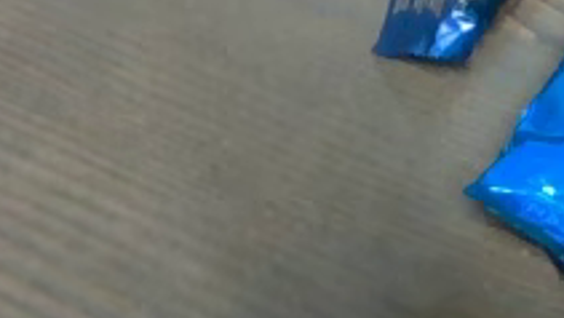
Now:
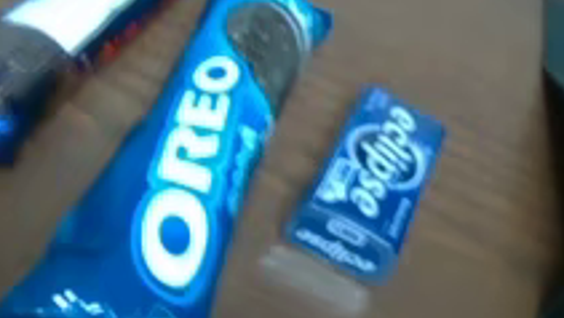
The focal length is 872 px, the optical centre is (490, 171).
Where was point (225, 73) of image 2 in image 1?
out of view
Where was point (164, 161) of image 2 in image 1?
out of view
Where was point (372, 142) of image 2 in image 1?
out of view
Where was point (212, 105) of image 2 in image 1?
out of view
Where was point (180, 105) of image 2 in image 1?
out of view
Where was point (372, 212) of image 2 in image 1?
out of view
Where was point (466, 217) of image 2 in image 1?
out of view
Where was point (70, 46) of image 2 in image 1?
out of view
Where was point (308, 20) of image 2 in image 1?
out of view
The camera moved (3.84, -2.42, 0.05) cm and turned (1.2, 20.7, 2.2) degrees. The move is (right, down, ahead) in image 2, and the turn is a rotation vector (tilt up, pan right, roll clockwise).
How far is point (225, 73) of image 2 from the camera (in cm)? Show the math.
Same point in image 1: out of view, so can't triangulate
Depth ~ 28.5 cm
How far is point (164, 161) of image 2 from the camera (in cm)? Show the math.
Same point in image 1: out of view, so can't triangulate
Depth ~ 25.4 cm
